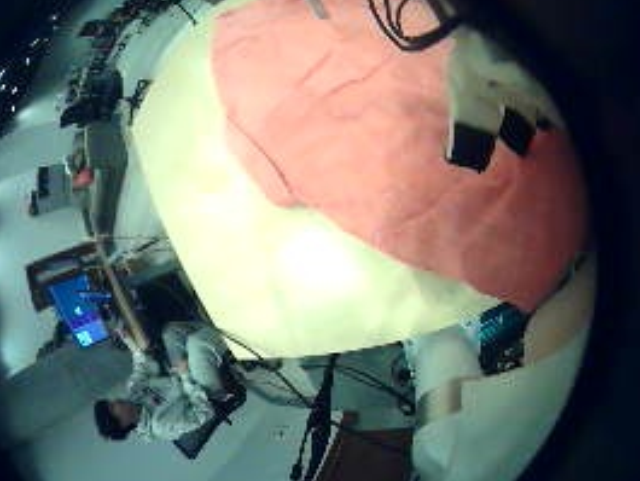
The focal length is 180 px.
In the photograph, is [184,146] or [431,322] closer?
[431,322]

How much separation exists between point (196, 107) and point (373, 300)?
43.7 centimetres

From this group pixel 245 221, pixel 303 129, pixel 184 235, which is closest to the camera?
pixel 303 129

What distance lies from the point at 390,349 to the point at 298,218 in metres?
0.407

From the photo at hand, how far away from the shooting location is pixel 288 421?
1123 millimetres

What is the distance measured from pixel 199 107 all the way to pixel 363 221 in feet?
1.121

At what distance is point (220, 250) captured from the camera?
0.293 meters

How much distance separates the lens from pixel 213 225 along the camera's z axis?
0.940ft

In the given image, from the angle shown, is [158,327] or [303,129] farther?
[158,327]

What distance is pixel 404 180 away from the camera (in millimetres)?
181

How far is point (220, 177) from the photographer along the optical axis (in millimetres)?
260

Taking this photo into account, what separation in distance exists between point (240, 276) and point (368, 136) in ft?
0.928

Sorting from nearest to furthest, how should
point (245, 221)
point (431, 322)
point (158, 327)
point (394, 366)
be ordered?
point (431, 322) → point (245, 221) → point (394, 366) → point (158, 327)

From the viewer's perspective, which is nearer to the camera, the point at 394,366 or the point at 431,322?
the point at 431,322

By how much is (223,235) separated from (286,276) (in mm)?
135

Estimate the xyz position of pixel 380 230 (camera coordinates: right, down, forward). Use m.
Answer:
(0.060, -0.010, 0.184)

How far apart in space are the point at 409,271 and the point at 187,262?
426 millimetres

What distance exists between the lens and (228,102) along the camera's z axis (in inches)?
7.92

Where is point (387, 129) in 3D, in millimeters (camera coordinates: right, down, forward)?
(76, -117, 178)

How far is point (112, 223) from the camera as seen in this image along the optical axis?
2.238 m

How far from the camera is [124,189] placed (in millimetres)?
1752

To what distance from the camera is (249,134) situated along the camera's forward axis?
203mm

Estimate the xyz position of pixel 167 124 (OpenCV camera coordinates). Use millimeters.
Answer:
(-308, -275, 269)
